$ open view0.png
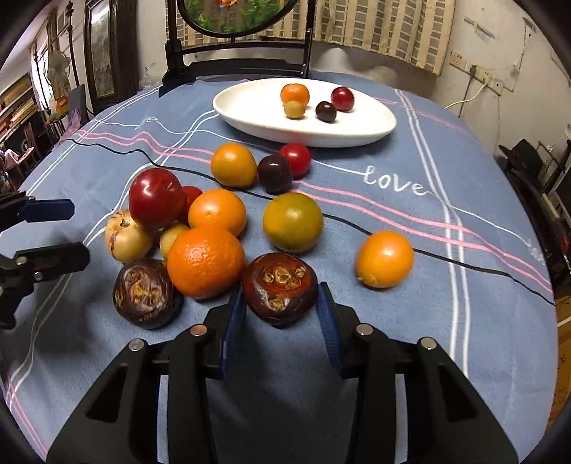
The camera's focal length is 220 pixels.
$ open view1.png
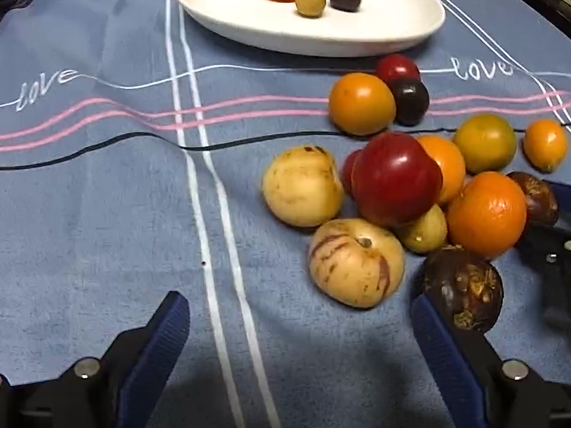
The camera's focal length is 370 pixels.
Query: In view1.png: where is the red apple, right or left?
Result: right
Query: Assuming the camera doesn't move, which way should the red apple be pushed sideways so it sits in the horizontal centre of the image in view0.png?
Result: right
